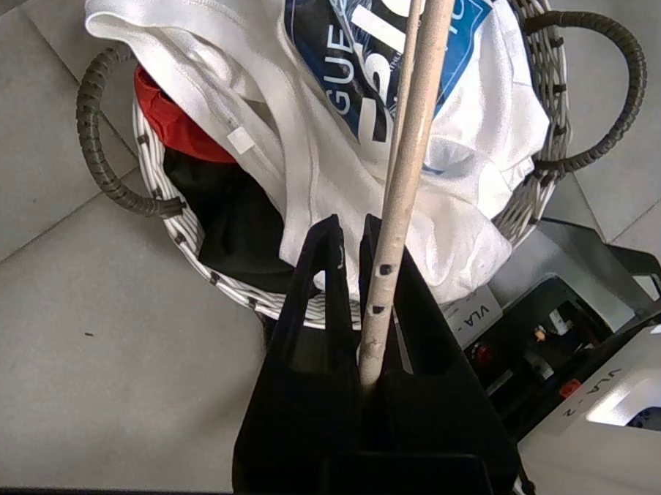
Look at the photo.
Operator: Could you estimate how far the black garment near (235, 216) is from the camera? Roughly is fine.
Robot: 39 centimeters
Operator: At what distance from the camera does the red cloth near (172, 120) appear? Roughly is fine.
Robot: 36 centimeters
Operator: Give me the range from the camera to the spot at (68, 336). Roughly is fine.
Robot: 67 centimeters
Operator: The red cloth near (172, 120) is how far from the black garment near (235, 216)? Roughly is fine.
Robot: 9 centimeters
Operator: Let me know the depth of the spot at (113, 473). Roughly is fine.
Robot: 73 centimeters
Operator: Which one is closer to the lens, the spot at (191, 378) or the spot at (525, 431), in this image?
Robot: the spot at (525, 431)
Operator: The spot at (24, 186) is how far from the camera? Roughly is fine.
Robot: 62 centimeters
